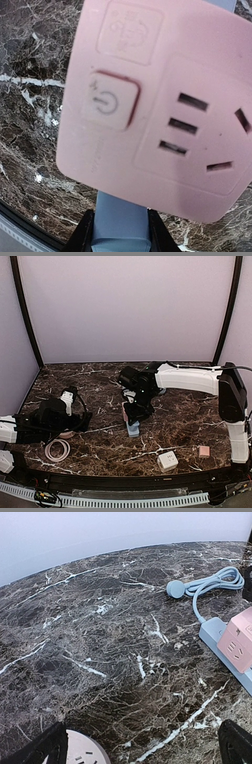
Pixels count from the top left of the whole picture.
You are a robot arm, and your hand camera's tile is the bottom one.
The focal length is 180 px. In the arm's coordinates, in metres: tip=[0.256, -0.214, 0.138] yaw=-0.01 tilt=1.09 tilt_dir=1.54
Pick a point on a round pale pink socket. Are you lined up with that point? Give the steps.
Round pale pink socket: at (80, 751)
Where the gripper would land if it went straight down: (141, 748)
Error right in the image: about -0.069 m
Error up in the image: about -0.009 m
Image right, in the arm's axes = (cos(yaw), sin(yaw)) = (cos(-0.01), sin(-0.01)) = (1.000, -0.010)
Image up, in the arm's axes = (-sin(yaw), cos(yaw)) = (0.010, 1.000)
Move = error right * image right + error up * image up = -0.069 * (1.000, -0.010) + (-0.009) * (0.010, 1.000) = (-0.069, -0.008) m
New position = tip + move = (0.256, -0.214) + (-0.069, -0.008) = (0.187, -0.222) m
Distance to move = sqrt((-0.069)^2 + (-0.008)^2) = 0.069 m
Lined up (within 0.02 m)? 0.069 >= 0.02, so no
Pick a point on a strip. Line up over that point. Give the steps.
Strip: at (208, 630)
Where the gripper would land if it went straight down: (141, 748)
Error right in the image: about 0.107 m
Error up in the image: about 0.163 m
Image right, in the arm's axes = (cos(yaw), sin(yaw)) = (cos(-0.01), sin(-0.01)) = (1.000, -0.010)
Image up, in the arm's axes = (-sin(yaw), cos(yaw)) = (0.010, 1.000)
Move = error right * image right + error up * image up = 0.107 * (1.000, -0.010) + 0.163 * (0.010, 1.000) = (0.109, 0.162) m
New position = tip + move = (0.256, -0.214) + (0.109, 0.162) = (0.365, -0.052) m
Distance to move = sqrt(0.109^2 + 0.162^2) = 0.195 m
Lined up to begin with (within 0.02 m)? 0.195 >= 0.02, so no
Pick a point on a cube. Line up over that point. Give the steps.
Cube: at (248, 643)
Where the gripper would land if it went straight down: (141, 748)
Error right in the image: about 0.130 m
Error up in the image: about 0.100 m
Image right, in the arm's axes = (cos(yaw), sin(yaw)) = (cos(-0.01), sin(-0.01)) = (1.000, -0.010)
Image up, in the arm's axes = (-sin(yaw), cos(yaw)) = (0.010, 1.000)
Move = error right * image right + error up * image up = 0.130 * (1.000, -0.010) + 0.100 * (0.010, 1.000) = (0.131, 0.099) m
New position = tip + move = (0.256, -0.214) + (0.131, 0.099) = (0.387, -0.115) m
Distance to move = sqrt(0.131^2 + 0.099^2) = 0.164 m
Lined up to begin with (within 0.02 m)? 0.164 >= 0.02, so no
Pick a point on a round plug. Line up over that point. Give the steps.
Round plug: at (176, 589)
Where the gripper would land if it went straight down: (141, 748)
Error right in the image: about 0.071 m
Error up in the image: about 0.276 m
Image right, in the arm's axes = (cos(yaw), sin(yaw)) = (cos(-0.01), sin(-0.01)) = (1.000, -0.010)
Image up, in the arm's axes = (-sin(yaw), cos(yaw)) = (0.010, 1.000)
Move = error right * image right + error up * image up = 0.071 * (1.000, -0.010) + 0.276 * (0.010, 1.000) = (0.074, 0.275) m
New position = tip + move = (0.256, -0.214) + (0.074, 0.275) = (0.330, 0.061) m
Distance to move = sqrt(0.074^2 + 0.275^2) = 0.285 m
Lined up to begin with (within 0.02 m)? 0.285 >= 0.02, so no
